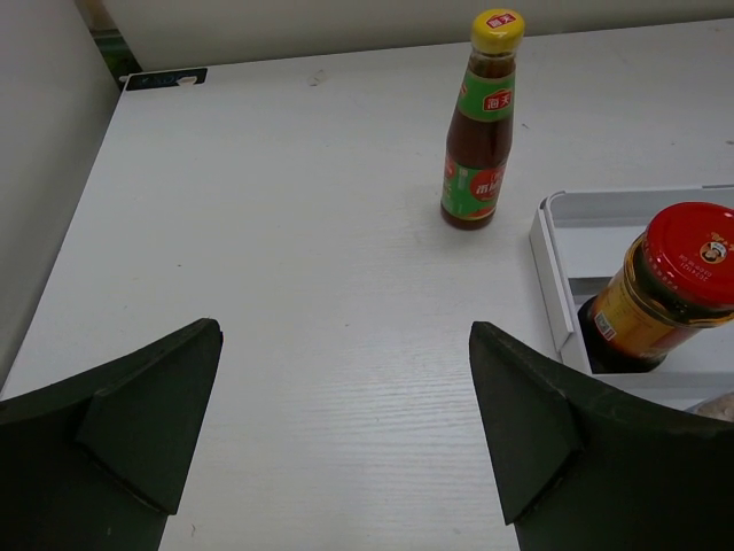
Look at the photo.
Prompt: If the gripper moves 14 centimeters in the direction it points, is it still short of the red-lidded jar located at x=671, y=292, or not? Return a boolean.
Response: false

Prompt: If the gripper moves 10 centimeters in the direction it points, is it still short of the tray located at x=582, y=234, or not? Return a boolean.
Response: true

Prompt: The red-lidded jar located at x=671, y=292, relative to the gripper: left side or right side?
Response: right

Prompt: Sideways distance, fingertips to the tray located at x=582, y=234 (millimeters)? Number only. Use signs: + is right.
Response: 209

